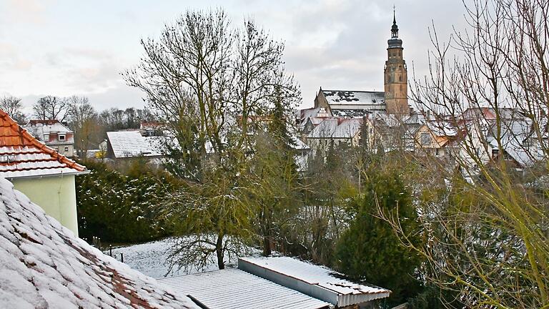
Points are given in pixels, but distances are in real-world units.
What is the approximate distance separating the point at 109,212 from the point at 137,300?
53.7 ft

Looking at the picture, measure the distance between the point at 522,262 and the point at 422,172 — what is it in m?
2.41

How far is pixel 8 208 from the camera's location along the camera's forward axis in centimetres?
205

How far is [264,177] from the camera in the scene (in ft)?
43.2

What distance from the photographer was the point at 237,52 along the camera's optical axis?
46.5ft

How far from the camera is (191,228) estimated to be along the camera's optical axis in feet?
40.1

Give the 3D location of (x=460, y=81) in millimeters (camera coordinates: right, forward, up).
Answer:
(2210, 5023, 864)

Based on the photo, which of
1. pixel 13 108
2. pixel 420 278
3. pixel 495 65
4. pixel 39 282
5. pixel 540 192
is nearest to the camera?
pixel 39 282

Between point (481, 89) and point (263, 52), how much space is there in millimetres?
10061

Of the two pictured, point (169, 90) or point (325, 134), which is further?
point (325, 134)

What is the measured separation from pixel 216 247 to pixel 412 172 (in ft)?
20.3

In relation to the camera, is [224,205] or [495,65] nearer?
[495,65]

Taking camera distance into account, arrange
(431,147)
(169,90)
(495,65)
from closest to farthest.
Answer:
1. (495,65)
2. (431,147)
3. (169,90)

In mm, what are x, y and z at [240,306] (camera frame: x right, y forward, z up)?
(-701, 8711, -3138)

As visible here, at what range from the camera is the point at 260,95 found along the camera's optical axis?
14.4 m

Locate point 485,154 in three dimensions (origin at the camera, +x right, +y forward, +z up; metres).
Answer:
(2.88, 5.75, 0.00)

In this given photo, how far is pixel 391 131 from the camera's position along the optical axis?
65.5 feet

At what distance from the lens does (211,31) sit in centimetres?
1399

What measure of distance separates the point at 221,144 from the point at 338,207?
4.78m

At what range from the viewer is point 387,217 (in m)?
10.4

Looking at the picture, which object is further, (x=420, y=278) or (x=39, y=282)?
(x=420, y=278)

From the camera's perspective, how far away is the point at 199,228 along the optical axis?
40.6 ft

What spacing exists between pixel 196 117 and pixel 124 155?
60.1 feet
